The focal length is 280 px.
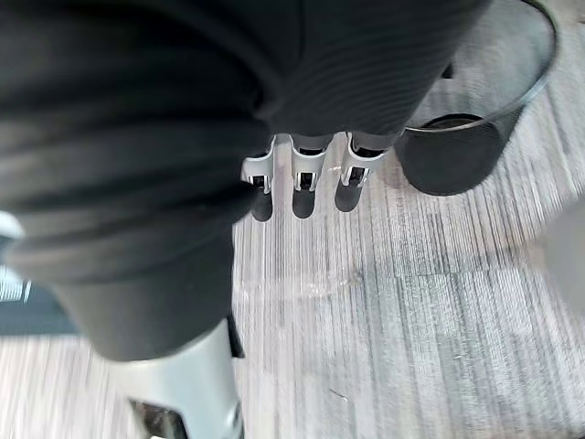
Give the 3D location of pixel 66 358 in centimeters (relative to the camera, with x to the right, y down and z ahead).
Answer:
(-86.3, 50.6, 109.2)

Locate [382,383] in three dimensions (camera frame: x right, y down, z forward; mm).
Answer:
(191, 298, 537)

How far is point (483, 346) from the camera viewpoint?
0.477 metres

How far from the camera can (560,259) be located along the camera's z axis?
17.80 inches

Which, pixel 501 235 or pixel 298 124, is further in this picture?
pixel 501 235

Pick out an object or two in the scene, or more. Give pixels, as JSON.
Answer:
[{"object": "small black mesh bin", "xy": [468, 137]}]

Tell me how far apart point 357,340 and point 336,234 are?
0.777ft

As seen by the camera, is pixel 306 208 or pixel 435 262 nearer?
pixel 306 208

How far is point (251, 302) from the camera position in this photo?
2.404 ft

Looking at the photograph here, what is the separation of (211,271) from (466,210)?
1.996 ft

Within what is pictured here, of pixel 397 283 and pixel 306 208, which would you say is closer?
pixel 306 208

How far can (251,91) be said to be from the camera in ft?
0.181

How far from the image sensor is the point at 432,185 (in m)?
0.546

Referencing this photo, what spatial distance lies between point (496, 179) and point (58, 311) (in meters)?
1.253

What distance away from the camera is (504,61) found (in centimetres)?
57.4

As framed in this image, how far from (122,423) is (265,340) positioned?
576 mm

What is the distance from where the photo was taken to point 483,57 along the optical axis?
1.955 ft

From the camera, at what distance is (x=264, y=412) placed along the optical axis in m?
0.638
